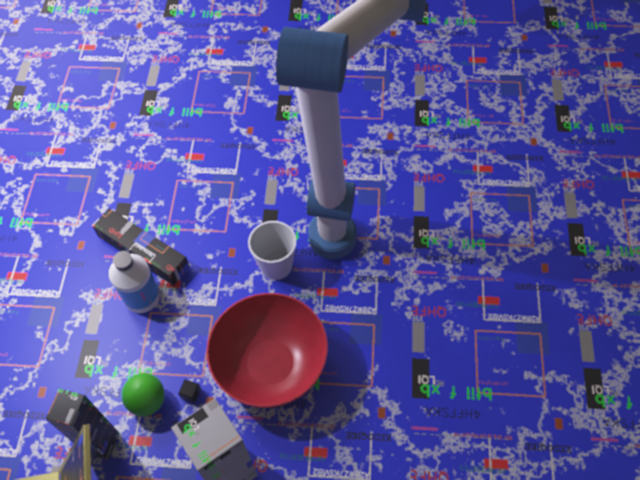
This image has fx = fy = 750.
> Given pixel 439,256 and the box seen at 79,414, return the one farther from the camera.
pixel 439,256
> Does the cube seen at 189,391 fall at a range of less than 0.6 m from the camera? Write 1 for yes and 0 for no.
0
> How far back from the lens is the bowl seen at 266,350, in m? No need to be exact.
1.2
